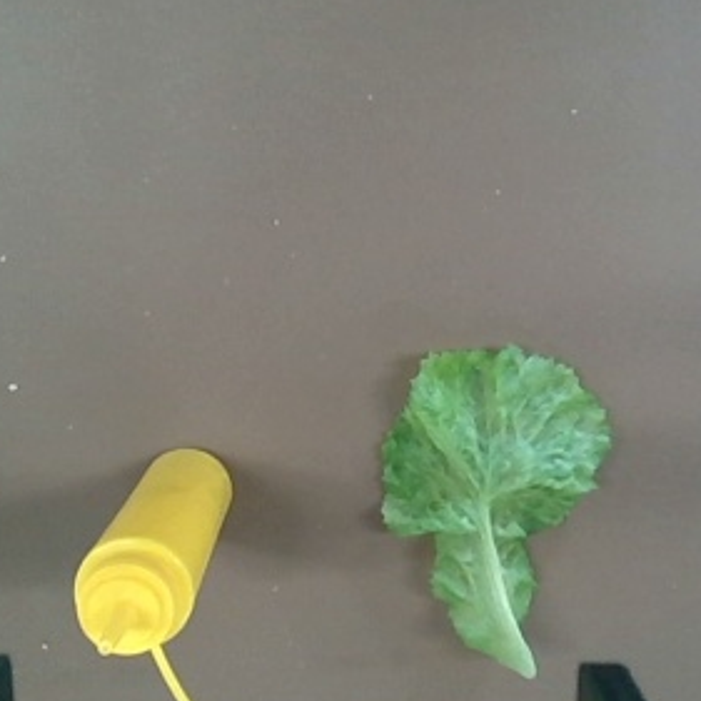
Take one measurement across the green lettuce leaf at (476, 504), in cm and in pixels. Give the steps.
Actual size ≈ 13.8 cm
Endpoints: (445, 602), (526, 355)
Size in pixels = sqrt((526 - 445)^2 + (602 - 355)^2) = 260 px
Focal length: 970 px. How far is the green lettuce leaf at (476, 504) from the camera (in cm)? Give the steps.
Distance = focal length * actual size / size in pixels = 970 * 13.8 / 260 = 51.5 cm
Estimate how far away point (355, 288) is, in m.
0.502
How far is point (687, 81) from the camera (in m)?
0.485
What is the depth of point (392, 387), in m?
0.512
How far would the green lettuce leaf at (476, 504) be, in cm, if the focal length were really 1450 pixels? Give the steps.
Distance = focal length * actual size / size in pixels = 1450 * 13.8 / 260 = 77.0 cm
